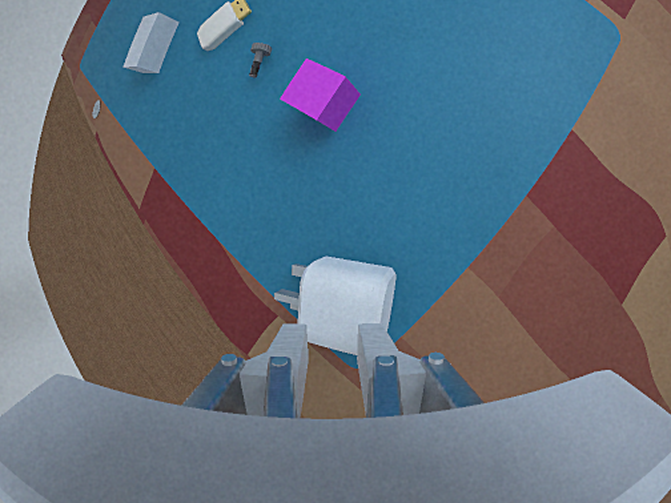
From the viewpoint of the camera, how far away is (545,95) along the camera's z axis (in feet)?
0.381

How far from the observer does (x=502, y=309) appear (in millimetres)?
145

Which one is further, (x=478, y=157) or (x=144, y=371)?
(x=144, y=371)

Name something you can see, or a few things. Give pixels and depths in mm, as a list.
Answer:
- bolt (260, 53): 163 mm
- block (151, 43): 186 mm
- cube (321, 93): 135 mm
- plug (340, 300): 136 mm
- coin (96, 108): 264 mm

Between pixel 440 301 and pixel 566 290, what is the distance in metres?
0.077

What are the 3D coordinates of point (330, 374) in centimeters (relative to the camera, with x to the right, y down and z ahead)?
(-0.3, 8.6, 19.1)

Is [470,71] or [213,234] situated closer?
[470,71]

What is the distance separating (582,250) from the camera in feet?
0.403

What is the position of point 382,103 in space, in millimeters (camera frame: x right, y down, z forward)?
(27, -85, 151)

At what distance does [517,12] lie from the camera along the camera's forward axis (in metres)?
0.109

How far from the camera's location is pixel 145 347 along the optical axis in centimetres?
177.0

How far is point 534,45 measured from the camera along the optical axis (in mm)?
111

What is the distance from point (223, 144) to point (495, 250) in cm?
19.3

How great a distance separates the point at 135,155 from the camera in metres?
0.238

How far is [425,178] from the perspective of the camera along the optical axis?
15.0cm

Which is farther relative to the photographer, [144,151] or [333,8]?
[144,151]

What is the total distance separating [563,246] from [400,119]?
117 mm

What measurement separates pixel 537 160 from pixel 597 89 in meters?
0.067
